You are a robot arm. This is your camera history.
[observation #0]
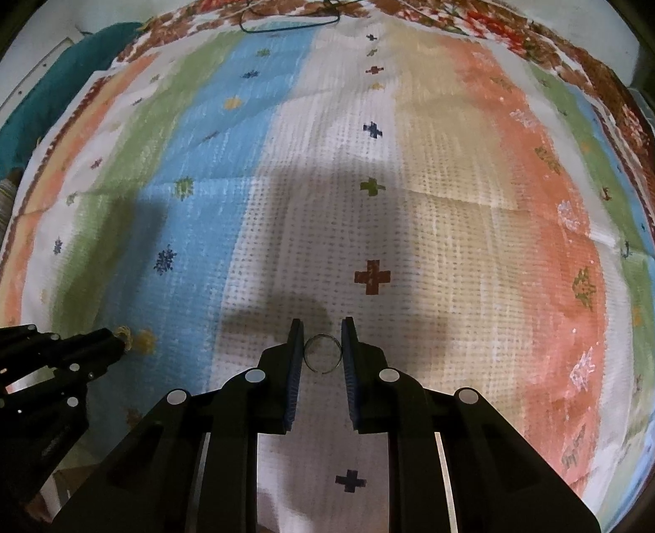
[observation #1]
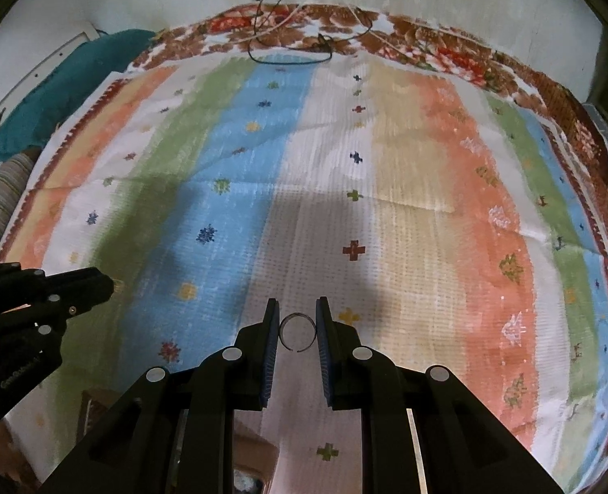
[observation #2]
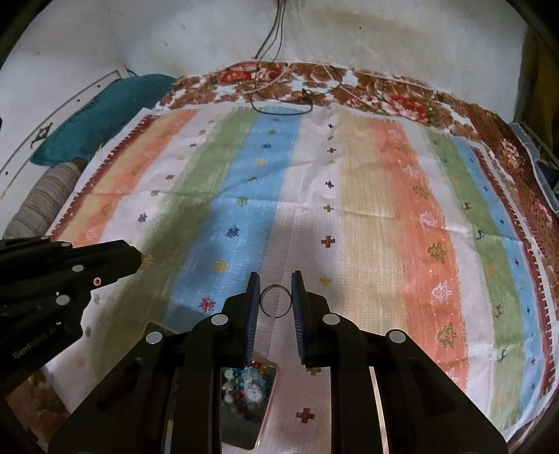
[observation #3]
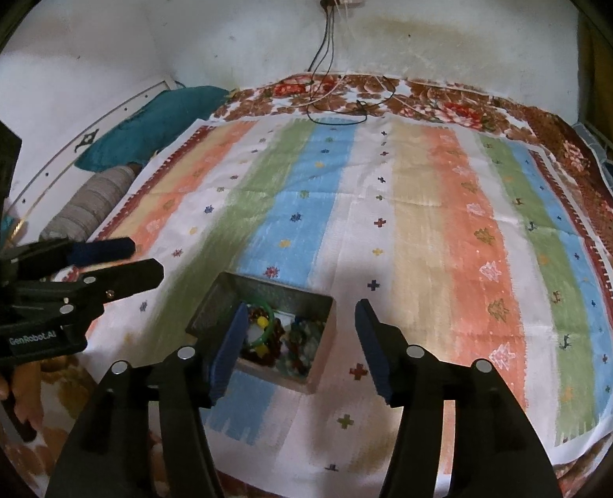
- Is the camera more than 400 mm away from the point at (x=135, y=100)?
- Yes
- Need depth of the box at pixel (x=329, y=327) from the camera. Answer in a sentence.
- That's 226 mm.
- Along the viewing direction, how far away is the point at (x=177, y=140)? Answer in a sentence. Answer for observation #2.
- It's 498 mm away.
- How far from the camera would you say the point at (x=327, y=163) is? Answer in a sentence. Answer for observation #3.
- I'd say 507 mm.
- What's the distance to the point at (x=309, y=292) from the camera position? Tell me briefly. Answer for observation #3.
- Depth: 243 mm.
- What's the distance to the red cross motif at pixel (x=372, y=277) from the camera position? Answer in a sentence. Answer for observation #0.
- It's roughly 141 mm from the lens.
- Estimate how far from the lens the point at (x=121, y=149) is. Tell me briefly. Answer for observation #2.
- 519 mm or so.
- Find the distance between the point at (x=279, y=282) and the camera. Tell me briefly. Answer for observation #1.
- Around 207 mm.
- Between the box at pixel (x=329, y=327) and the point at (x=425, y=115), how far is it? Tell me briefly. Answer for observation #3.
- Around 753 mm, point to point.
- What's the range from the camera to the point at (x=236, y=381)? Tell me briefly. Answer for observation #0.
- 73 mm from the camera.
